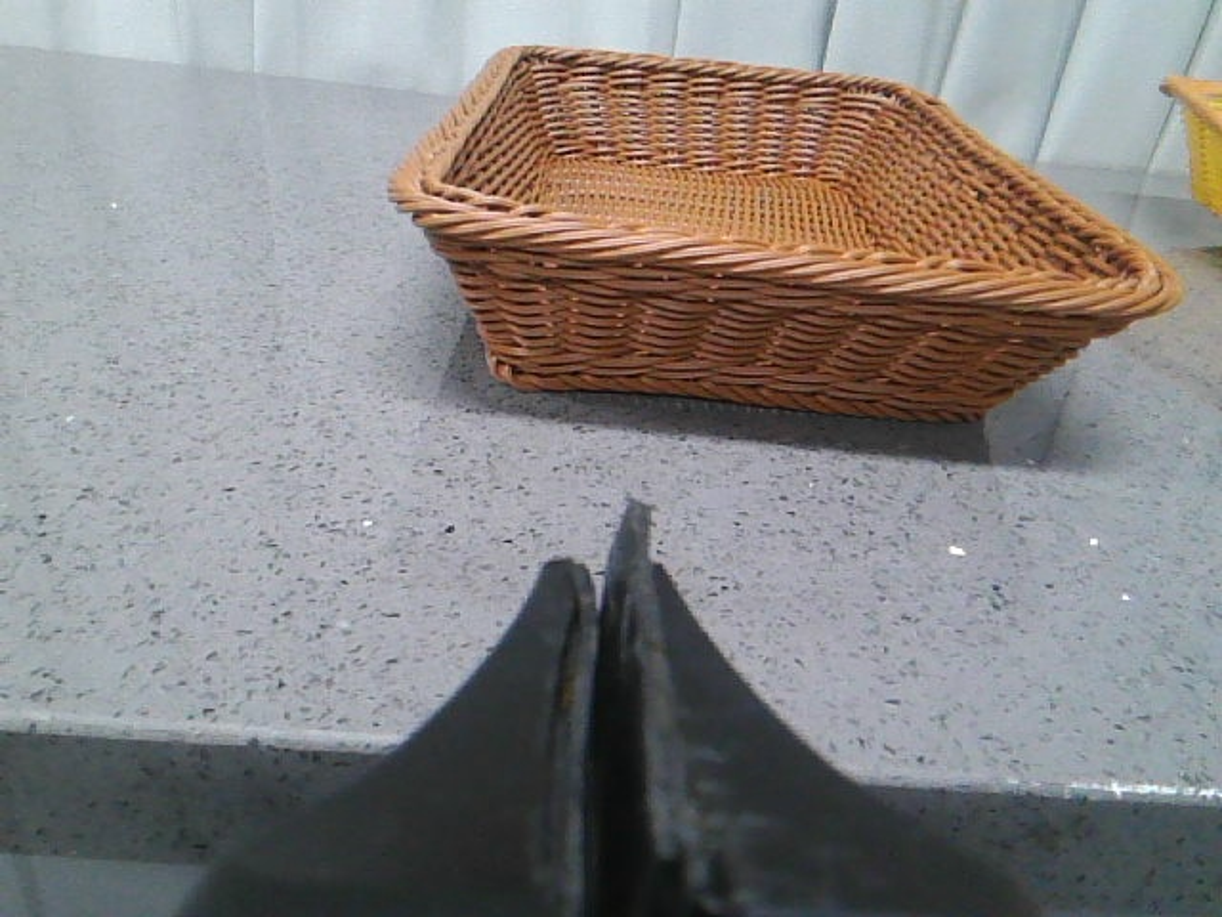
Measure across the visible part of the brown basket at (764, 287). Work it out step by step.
Physical size ≈ 23.3 cm
Edges: (398, 207), (1169, 266)
Size in the image = √((1169 − 398)² + (266 − 207)²) = 773 px
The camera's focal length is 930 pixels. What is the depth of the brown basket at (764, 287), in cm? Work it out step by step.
Distance from the camera = focal length × physical size ÷ size in the image = 930 × 23.3 ÷ 773 = 28.0 cm
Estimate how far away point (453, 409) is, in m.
0.30
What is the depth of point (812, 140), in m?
0.56
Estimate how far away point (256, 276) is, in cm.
37.6
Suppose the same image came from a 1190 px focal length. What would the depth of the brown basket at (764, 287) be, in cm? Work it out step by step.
Distance from the camera = focal length × physical size ÷ size in the image = 1190 × 23.3 ÷ 773 = 35.9 cm
